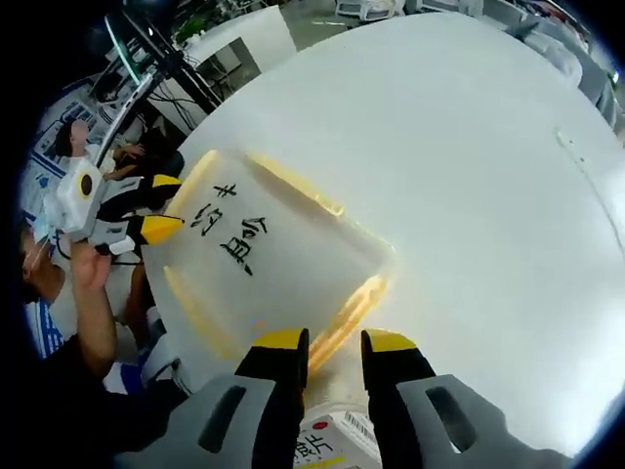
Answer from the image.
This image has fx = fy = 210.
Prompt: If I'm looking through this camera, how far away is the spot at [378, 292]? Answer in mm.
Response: about 149 millimetres

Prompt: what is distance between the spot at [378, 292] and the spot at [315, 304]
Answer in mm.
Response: about 49 millimetres

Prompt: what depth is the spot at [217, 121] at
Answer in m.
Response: about 0.260 metres

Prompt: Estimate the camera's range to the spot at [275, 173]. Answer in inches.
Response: about 7.8 inches

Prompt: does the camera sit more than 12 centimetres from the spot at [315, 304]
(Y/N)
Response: Y

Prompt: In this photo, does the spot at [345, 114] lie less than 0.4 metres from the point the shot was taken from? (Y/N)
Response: Y

